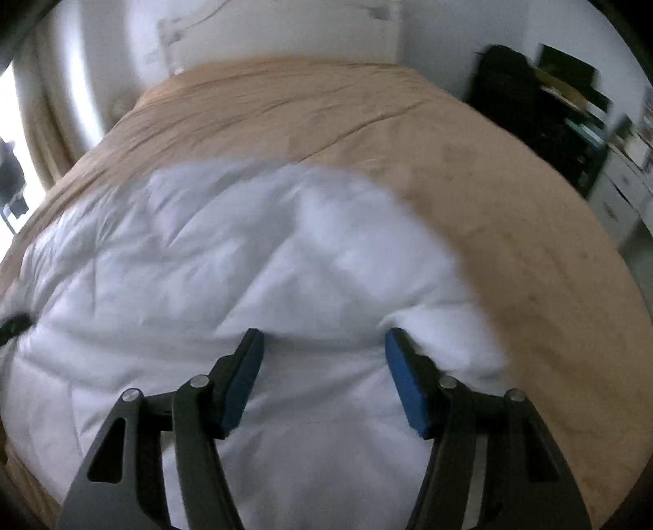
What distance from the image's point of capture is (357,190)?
170 millimetres

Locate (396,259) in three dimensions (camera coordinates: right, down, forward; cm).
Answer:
(4.0, -0.7, 13.6)

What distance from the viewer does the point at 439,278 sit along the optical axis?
12.7cm

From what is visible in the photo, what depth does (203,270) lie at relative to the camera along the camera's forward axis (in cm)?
14.3

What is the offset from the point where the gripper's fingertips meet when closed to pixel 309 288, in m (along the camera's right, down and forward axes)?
(-0.009, -0.027, 0.006)

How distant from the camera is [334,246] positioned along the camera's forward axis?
0.148 m

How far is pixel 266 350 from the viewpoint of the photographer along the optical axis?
121 millimetres

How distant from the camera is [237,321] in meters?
0.129

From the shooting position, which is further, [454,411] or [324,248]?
[324,248]

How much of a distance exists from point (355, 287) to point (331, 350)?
0.118 feet

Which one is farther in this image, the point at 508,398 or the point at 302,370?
the point at 302,370

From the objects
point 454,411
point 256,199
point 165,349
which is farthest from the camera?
point 256,199

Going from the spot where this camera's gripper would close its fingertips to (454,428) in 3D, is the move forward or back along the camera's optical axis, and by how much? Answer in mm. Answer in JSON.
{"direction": "back", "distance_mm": 72}

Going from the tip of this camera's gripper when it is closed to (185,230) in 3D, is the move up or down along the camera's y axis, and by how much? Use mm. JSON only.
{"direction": "up", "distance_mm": 66}

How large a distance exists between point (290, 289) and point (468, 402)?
10.1cm

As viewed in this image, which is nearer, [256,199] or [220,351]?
[220,351]

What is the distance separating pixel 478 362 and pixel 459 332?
1.9 cm

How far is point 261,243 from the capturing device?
152mm

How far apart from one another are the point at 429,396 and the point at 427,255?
8.3cm

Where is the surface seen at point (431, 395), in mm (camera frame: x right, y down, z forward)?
(36, 42, 73)

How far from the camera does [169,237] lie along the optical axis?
0.159 m

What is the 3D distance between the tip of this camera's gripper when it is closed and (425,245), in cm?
7.8

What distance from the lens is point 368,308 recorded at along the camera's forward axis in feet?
0.423

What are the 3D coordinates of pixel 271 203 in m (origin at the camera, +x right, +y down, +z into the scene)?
(-0.037, -0.048, 0.171)

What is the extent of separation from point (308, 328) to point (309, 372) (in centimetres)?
2.2

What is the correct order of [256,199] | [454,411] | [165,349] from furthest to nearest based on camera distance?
[256,199] → [165,349] → [454,411]
